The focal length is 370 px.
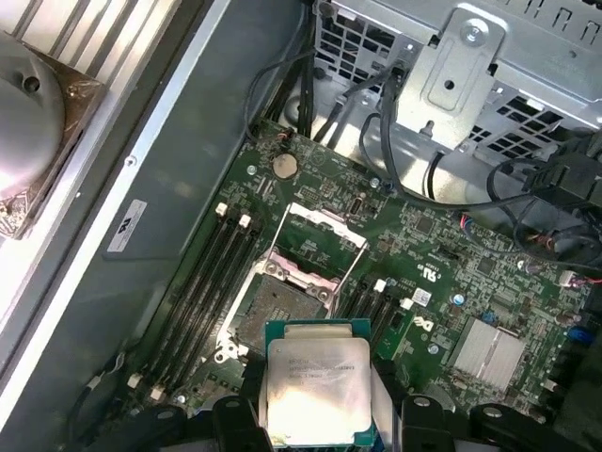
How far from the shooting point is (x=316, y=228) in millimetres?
303

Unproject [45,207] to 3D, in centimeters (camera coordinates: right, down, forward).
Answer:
(-22.6, -2.0, 33.0)

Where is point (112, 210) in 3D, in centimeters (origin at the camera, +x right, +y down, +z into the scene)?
(-7.8, -0.8, 15.6)

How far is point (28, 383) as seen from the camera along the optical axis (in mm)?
156

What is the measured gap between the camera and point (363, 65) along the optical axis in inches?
11.19

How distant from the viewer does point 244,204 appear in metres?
0.305

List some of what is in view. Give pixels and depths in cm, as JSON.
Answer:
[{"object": "chip", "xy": [318, 391], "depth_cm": 15.3}, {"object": "socket", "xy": [272, 307], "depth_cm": 29.5}, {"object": "motherboard", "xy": [442, 272], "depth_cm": 29.9}, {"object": "cover", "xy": [340, 228], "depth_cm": 30.0}]

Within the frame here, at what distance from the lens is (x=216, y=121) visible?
0.240 m

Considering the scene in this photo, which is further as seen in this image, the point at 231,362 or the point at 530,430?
the point at 231,362

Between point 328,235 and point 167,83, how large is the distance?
0.583 ft

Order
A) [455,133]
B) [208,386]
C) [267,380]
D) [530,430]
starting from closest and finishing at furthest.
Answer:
1. [530,430]
2. [267,380]
3. [455,133]
4. [208,386]

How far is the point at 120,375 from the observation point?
29.4 centimetres

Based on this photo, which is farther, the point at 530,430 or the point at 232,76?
the point at 232,76

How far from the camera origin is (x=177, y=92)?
0.521 feet

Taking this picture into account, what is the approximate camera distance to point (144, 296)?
10.67 inches

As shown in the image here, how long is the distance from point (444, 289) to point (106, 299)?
0.796ft

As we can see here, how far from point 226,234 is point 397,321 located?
0.148 meters

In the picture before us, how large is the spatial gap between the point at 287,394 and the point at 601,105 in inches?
9.76
